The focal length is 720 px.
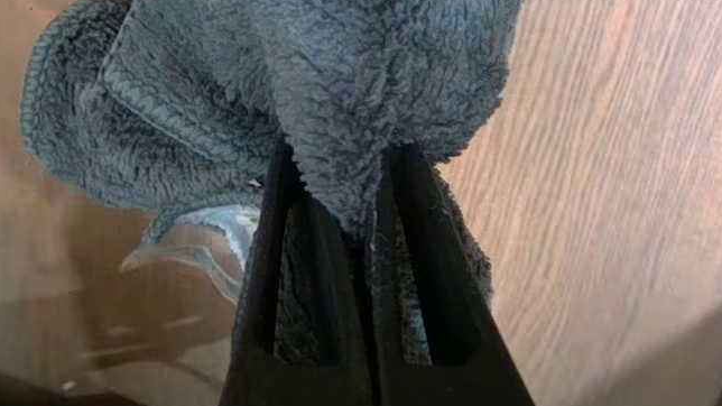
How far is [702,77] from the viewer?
0.49m

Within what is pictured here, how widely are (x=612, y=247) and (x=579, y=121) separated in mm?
121

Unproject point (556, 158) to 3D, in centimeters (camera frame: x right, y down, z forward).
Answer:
(13.3, -3.2, 51.6)

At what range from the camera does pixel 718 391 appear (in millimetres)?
688

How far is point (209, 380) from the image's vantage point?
0.58m

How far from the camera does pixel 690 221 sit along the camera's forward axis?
56.7 cm

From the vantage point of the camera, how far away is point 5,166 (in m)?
0.45

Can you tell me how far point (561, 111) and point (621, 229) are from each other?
121 mm

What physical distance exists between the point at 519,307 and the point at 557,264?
0.05 m

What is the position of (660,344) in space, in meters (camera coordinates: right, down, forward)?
(0.249, 0.118, 0.643)

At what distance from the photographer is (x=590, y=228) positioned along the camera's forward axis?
1.825 ft

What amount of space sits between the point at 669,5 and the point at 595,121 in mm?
86

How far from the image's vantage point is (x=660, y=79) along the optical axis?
1.609ft

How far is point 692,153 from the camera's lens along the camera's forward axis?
1.739 ft

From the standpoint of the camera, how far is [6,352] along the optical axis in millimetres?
535

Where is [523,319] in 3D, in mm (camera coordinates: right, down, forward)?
(127, 91, 602)
